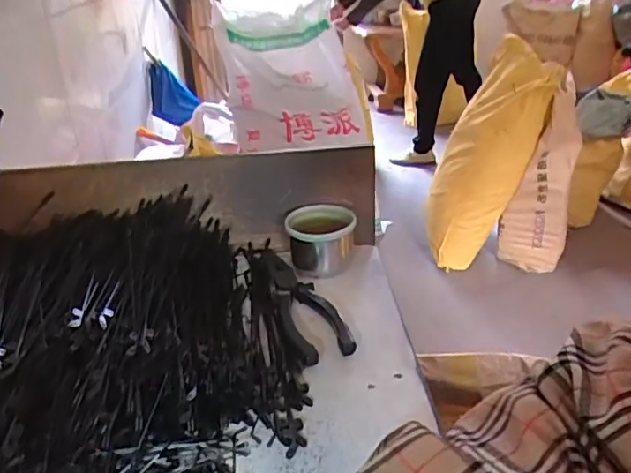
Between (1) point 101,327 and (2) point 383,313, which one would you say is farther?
(2) point 383,313

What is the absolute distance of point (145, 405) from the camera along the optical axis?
0.39 m

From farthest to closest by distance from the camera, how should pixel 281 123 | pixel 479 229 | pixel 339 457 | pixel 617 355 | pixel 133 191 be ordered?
pixel 281 123 → pixel 479 229 → pixel 133 191 → pixel 339 457 → pixel 617 355

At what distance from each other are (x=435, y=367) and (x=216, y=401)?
1.649ft

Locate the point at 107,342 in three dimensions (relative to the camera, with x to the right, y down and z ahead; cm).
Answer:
(-14.9, 7.6, 41.1)

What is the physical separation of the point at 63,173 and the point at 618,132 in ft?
7.53

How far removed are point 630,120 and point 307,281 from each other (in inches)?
89.74

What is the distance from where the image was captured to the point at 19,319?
1.401ft

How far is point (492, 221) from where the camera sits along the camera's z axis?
1936 mm

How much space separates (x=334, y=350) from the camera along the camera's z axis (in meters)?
0.47

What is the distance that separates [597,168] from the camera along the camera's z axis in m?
2.30

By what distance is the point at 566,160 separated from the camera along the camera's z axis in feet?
6.05

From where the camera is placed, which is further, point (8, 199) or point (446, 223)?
point (446, 223)

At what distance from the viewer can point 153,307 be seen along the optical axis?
43.5cm

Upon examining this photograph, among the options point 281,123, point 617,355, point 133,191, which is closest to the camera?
point 617,355

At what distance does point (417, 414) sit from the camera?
1.342 feet

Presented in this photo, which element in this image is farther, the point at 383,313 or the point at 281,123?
the point at 281,123

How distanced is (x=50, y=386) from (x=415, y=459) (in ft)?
0.82

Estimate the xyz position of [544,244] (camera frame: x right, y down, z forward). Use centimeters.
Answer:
(79.3, 2.9, 196.7)

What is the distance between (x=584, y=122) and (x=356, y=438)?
2.21 m

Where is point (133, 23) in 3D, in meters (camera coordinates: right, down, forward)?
(-0.769, -0.902, 2.426)

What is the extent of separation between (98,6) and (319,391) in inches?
77.18

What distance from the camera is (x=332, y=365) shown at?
1.483 ft
